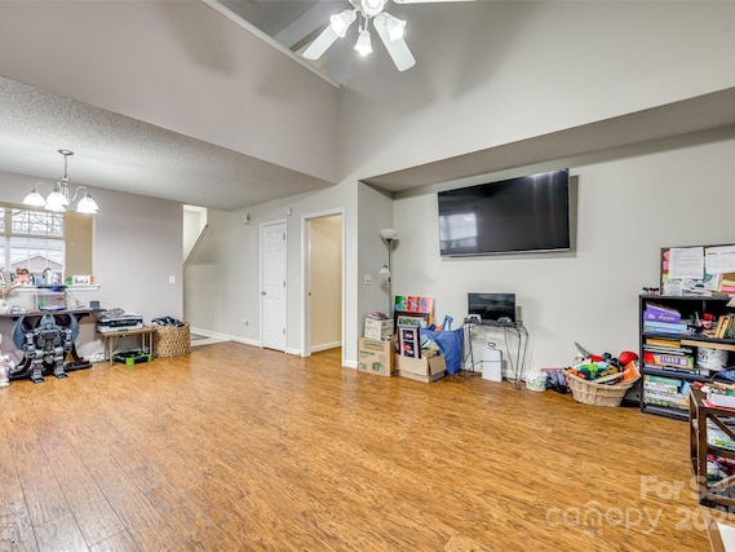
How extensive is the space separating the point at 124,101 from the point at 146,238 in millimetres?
3108

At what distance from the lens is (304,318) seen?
5101 mm

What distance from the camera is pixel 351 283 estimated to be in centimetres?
455

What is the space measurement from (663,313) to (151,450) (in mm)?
4246

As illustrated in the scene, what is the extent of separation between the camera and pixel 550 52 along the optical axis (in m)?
3.11

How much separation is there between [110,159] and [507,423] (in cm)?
482

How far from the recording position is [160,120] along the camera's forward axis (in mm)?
2948

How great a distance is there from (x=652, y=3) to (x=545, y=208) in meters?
1.74

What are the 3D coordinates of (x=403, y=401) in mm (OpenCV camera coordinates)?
(351, 1229, 3306)

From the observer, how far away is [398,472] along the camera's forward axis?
2.08m

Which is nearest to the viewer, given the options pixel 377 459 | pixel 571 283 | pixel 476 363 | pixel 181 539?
pixel 181 539

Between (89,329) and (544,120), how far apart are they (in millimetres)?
6214

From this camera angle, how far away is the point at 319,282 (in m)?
5.57

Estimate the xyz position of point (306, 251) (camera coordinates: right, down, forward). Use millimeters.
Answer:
(-929, -374, 5090)

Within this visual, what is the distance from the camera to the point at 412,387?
375cm

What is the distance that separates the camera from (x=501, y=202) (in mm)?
3948

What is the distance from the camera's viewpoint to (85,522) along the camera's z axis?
63.8 inches

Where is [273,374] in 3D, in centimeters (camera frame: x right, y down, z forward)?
(-119, 123, 419)

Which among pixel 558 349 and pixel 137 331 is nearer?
pixel 558 349

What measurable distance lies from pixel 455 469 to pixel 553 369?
2153 mm

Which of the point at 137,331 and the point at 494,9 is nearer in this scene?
the point at 494,9

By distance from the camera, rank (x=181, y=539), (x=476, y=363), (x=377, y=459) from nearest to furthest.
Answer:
(x=181, y=539) < (x=377, y=459) < (x=476, y=363)

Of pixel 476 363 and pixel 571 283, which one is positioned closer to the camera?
pixel 571 283
